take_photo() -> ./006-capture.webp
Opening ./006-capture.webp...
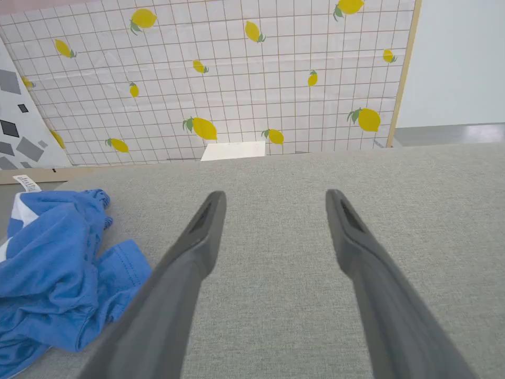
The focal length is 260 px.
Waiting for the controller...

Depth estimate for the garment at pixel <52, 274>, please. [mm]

The distance between the camera and the garment at pixel <52, 274> comes out to 205 millimetres.

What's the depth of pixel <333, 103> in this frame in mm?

The distance between the lens and pixel <333, 103> is 844 millimetres.

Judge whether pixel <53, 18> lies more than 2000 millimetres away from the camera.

no

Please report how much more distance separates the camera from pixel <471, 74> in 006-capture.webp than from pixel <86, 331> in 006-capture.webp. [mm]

The offset in depth of pixel <471, 74> in 006-capture.webp relative to pixel <86, 331> in 006-capture.webp is 715 millimetres.

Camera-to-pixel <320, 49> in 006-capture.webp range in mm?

From the lens, pixel <320, 49> in 006-capture.webp is about 745 millimetres away.

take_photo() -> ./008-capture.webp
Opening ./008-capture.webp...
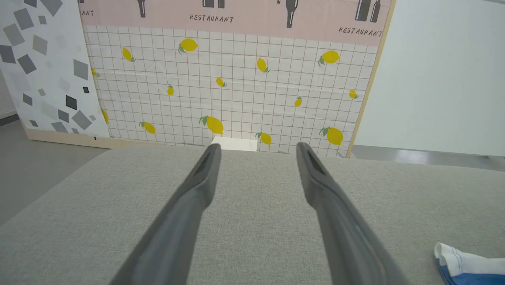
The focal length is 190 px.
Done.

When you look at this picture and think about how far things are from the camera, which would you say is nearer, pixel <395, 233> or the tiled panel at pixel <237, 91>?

Of pixel <395, 233> and the tiled panel at pixel <237, 91>, the one in front from the camera's view is pixel <395, 233>.

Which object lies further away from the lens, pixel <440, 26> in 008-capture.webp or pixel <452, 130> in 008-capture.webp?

Depth comparison of pixel <440, 26> in 008-capture.webp and pixel <452, 130> in 008-capture.webp: the farther is pixel <452, 130> in 008-capture.webp.

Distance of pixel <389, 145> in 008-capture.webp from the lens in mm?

The range from the camera to pixel <389, 145> in 008-capture.webp is 1125 millimetres.

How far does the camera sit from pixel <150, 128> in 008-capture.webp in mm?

Pixel <150, 128> in 008-capture.webp has a depth from the camera of 980 millimetres.

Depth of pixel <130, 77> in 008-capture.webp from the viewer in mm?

Relative to the camera, pixel <130, 77> in 008-capture.webp sits at a depth of 866 millimetres.

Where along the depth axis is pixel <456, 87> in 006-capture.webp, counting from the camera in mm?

The distance between the lens and pixel <456, 87> in 006-capture.webp is 953 millimetres.

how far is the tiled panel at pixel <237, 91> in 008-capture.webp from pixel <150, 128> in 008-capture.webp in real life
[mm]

The Euclidean distance from pixel <150, 128> in 008-capture.webp to the tiled panel at pixel <237, 91> in 008-capture.webp measures 490 millimetres.

